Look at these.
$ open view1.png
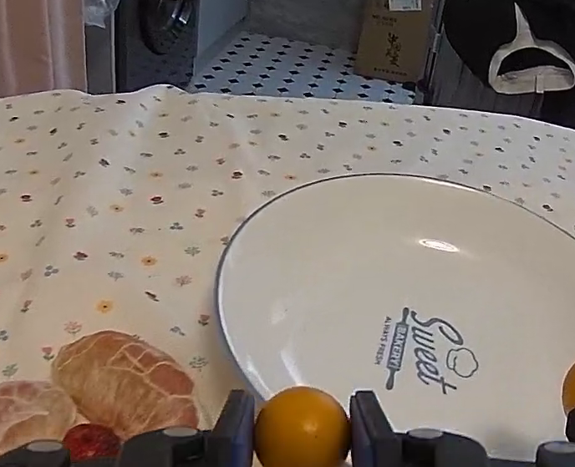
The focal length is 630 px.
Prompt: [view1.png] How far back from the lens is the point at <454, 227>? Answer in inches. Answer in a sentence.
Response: The camera sees the point at <454, 227> at a depth of 13.4 in.

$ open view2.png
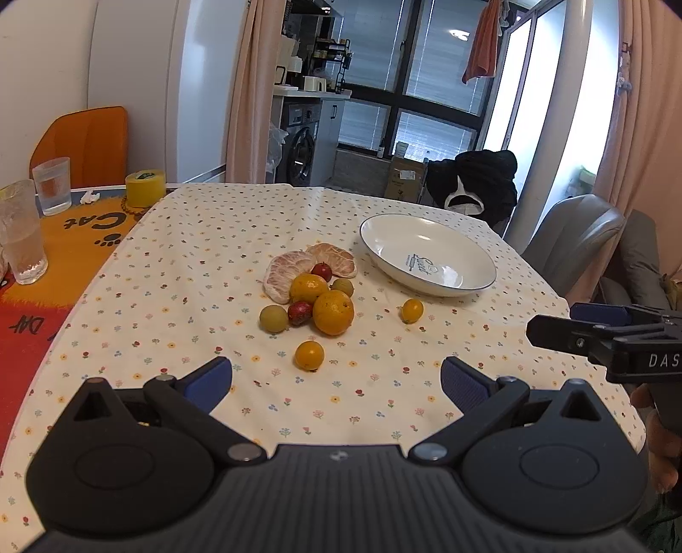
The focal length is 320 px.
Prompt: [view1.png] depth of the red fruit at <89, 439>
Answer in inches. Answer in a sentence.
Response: Looking through the camera, the red fruit at <89, 439> is about 8.4 in away.

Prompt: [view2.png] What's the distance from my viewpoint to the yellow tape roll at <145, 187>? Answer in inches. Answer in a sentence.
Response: The camera is separated from the yellow tape roll at <145, 187> by 18.6 in.

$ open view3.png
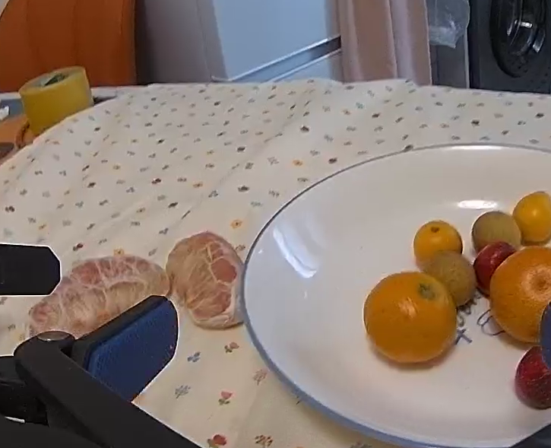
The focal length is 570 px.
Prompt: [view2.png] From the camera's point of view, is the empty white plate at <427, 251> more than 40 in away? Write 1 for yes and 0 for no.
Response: 0

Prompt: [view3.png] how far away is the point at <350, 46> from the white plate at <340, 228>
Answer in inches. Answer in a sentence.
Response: The real-world distance between the white plate at <340, 228> and the point at <350, 46> is approximately 40.8 in.

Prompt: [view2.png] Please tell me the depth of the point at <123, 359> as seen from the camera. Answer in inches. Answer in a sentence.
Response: The point at <123, 359> appears at a camera distance of 9.3 in.

